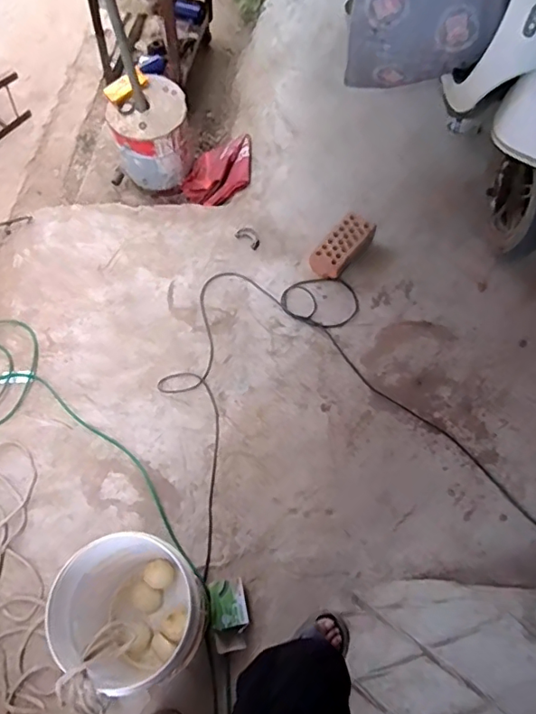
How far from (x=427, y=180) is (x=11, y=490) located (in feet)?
5.660

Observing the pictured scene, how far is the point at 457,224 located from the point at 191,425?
1141mm

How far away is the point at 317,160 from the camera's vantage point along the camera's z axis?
1.959 metres

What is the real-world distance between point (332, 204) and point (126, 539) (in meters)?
1.311

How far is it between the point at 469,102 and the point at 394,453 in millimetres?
1111

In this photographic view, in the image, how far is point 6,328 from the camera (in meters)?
1.812

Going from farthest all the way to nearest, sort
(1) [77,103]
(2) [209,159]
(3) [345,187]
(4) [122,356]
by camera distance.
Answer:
(1) [77,103]
(2) [209,159]
(3) [345,187]
(4) [122,356]

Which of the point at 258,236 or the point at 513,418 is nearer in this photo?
the point at 513,418

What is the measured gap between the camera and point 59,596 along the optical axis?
107.1 centimetres

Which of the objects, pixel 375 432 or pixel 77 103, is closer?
pixel 375 432

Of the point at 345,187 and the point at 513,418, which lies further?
the point at 345,187

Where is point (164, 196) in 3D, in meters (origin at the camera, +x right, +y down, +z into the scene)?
(-0.431, -0.655, 2.176)

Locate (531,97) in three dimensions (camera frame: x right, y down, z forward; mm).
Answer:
(707, -697, 1474)

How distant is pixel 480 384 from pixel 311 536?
68.3 cm

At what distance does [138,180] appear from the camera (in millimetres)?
2195

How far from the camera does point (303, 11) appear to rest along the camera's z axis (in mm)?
2381

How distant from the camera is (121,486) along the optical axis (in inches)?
58.14

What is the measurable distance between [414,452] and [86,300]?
1.216 meters

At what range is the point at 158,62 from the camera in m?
2.412

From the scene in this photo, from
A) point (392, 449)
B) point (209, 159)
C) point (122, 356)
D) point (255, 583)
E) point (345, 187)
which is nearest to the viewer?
point (255, 583)

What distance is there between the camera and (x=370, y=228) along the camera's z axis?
1.737m

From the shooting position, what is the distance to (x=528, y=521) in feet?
4.516

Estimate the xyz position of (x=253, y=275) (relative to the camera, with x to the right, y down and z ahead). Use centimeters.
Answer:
(-5.1, -26.7, 176.2)
